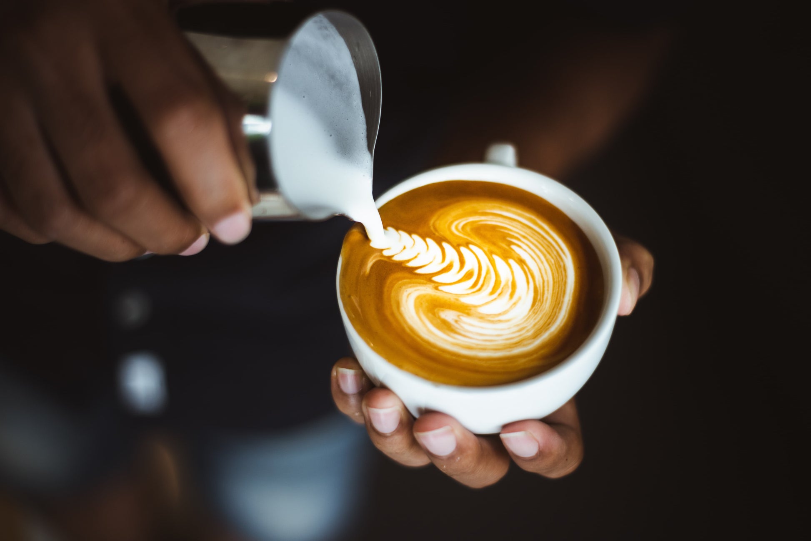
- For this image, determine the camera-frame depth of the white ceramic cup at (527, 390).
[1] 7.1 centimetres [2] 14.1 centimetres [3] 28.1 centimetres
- [3] 28.1 centimetres
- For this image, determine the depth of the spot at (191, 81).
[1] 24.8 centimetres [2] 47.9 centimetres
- [1] 24.8 centimetres
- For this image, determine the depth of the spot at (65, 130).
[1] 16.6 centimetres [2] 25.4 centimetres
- [2] 25.4 centimetres
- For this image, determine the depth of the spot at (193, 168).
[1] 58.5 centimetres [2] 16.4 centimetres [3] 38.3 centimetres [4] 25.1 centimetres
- [4] 25.1 centimetres
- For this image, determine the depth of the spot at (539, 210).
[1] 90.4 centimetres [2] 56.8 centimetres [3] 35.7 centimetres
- [3] 35.7 centimetres
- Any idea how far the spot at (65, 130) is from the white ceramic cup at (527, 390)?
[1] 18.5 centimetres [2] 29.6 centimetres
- [1] 18.5 centimetres
